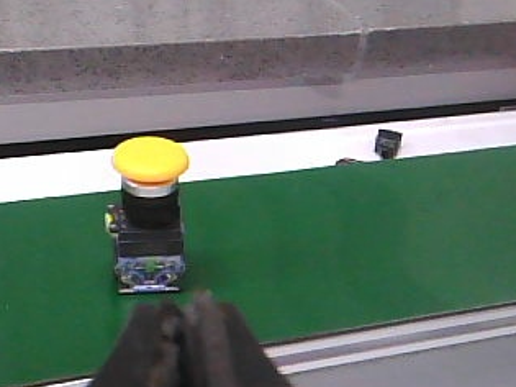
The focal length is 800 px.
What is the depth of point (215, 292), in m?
0.41
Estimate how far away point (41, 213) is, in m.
0.47
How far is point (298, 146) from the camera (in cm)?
70.0
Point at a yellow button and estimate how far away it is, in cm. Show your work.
Pixel: (144, 159)
Endpoints: (113, 160), (187, 160)
Apparent size = 187 - 113 = 74 px
True size ≈ 3.6 cm
Depth = focal length × true size / apparent size = 800 × 3.6 / 74 = 38.9 cm
